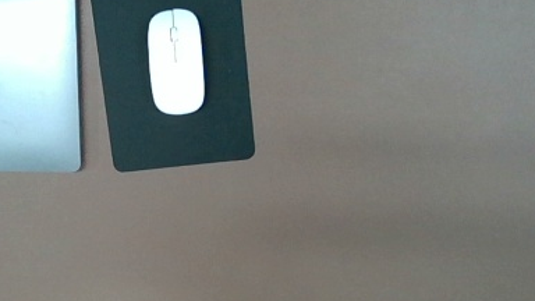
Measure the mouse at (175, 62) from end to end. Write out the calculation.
Physical size ≈ 11.5 cm
Opposite edges: (173, 8), (178, 114)
Apparent size = √((178 - 173)² + (114 - 8)²) = 106 px
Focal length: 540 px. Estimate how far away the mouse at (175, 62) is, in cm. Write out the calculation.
Distance from the camera = focal length · physical size / apparent size = 540 · 11.5 / 106 = 58.6 cm
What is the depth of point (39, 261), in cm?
65.0
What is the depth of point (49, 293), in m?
0.657
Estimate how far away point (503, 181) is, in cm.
62.0
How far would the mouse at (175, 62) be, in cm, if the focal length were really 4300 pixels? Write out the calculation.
Distance from the camera = focal length · physical size / apparent size = 4300 · 11.5 / 106 = 466.5 cm
